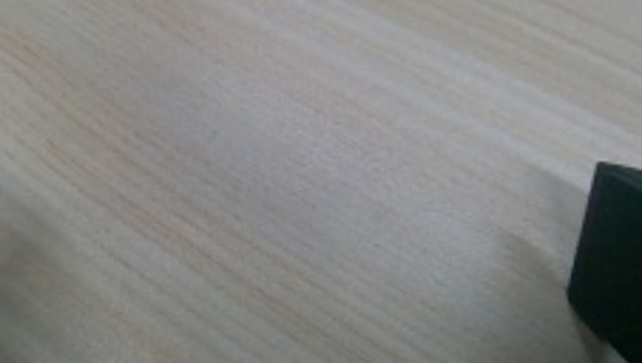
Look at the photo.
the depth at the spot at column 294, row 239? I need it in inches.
About 4.2 inches

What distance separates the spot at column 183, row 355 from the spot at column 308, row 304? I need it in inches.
About 0.8 inches

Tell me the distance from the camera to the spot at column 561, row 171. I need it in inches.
About 4.7 inches

